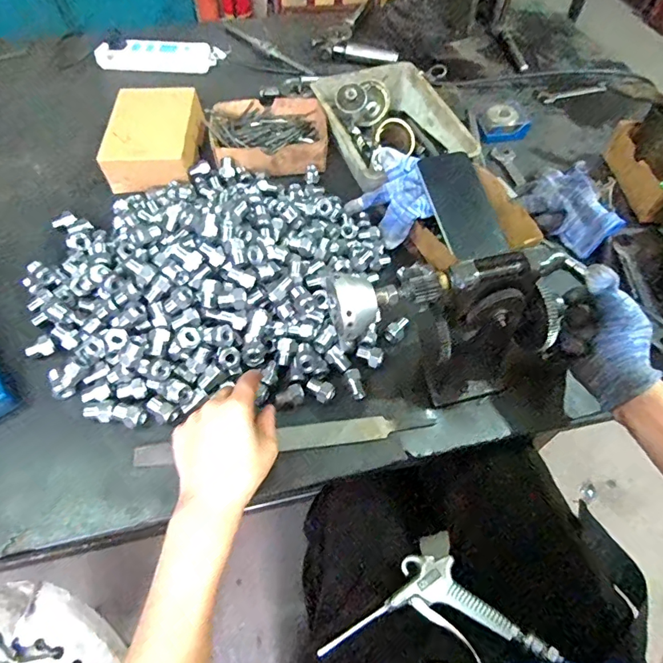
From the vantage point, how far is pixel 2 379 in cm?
47.2

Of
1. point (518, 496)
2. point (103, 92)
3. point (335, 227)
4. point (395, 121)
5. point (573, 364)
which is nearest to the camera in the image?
point (573, 364)

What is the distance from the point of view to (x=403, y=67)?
744 millimetres

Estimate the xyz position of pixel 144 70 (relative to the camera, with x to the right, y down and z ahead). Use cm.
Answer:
(-34.7, -48.3, 84.0)

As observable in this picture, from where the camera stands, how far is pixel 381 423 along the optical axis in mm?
475

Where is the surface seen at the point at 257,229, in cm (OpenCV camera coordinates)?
(-8.9, -12.2, 54.0)

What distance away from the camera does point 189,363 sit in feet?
1.561

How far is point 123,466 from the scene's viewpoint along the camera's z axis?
1.467 ft

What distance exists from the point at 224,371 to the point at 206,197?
0.273 metres

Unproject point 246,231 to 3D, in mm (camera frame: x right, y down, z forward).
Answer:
(-98, -114, 521)

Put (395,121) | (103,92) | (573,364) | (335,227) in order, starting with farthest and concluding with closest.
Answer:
(103,92) → (395,121) → (335,227) → (573,364)

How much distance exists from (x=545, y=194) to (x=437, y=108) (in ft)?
0.697

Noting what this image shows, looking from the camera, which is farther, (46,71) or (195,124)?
(46,71)

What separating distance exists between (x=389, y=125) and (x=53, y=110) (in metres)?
0.599

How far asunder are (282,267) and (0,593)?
0.408 m

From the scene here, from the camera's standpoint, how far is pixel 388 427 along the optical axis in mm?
465

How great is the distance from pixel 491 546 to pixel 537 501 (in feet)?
0.246

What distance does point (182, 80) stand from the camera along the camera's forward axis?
2.822ft

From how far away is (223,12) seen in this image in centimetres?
206.1

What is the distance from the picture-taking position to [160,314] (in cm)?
48.3

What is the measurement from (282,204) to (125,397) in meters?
0.288

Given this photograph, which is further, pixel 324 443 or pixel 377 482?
pixel 377 482
